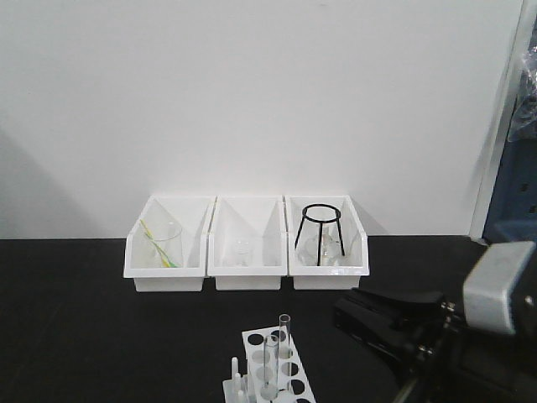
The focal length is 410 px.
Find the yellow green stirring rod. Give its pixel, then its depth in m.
(166, 259), 0.903 m
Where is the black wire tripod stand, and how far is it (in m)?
(305, 217), 0.980 m
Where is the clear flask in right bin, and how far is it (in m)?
(308, 252), 0.941 m
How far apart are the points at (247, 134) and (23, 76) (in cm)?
48.0
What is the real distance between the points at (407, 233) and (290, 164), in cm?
34.7
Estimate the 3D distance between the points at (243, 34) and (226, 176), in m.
0.311
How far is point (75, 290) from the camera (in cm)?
83.6
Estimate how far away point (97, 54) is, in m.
0.848
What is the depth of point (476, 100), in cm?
89.7
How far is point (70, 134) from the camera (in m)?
0.920
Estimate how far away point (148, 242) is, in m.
0.860
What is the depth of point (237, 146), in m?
0.933
